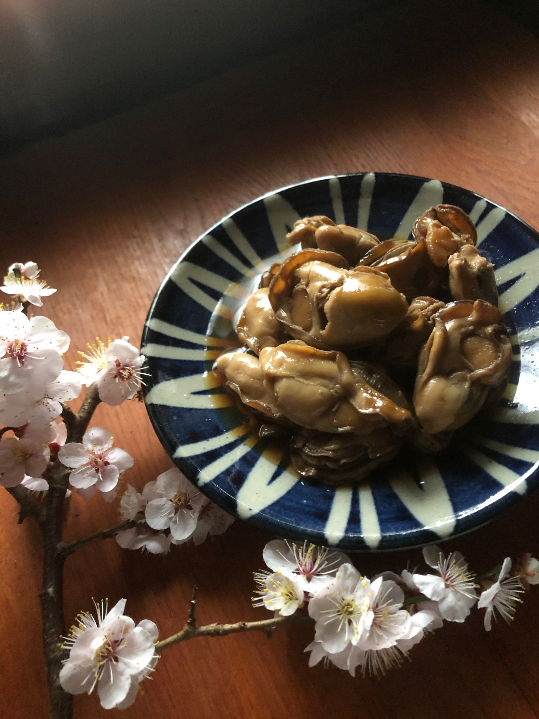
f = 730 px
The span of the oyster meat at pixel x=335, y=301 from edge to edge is 34 mm.
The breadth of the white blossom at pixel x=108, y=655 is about 30 mm.
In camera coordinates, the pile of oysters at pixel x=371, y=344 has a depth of 274 mm.
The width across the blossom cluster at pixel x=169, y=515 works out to 44 mm.
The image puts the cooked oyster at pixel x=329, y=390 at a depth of 262 mm.
